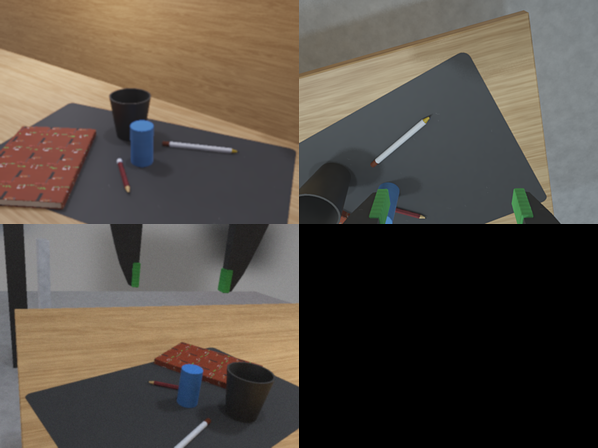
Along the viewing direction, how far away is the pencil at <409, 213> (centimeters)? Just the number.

49.1

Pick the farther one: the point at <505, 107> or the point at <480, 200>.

point at <480, 200>

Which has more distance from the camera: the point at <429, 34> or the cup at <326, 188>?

point at <429, 34>

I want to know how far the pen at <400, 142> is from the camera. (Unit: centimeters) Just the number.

41.2

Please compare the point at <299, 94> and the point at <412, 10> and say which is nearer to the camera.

point at <299, 94>

